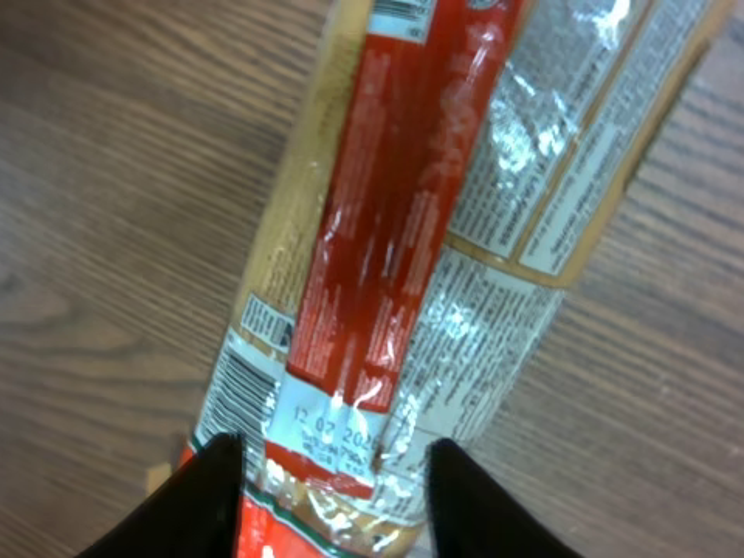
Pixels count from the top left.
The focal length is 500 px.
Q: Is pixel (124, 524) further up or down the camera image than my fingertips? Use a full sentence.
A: In the camera image, pixel (124, 524) appears further down.
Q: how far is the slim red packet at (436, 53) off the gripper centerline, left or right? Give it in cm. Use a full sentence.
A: To line the gripper up with the slim red packet at (436, 53), it needs to move 2.0 cm right.
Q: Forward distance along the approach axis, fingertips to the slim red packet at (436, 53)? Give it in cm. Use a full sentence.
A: The slim red packet at (436, 53) lies ahead of the gripper tips, along the gripper axis, by 3.6 cm.
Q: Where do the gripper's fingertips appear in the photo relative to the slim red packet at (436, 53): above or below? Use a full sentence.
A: The gripper's fingertips appear below the slim red packet at (436, 53) in the photo.
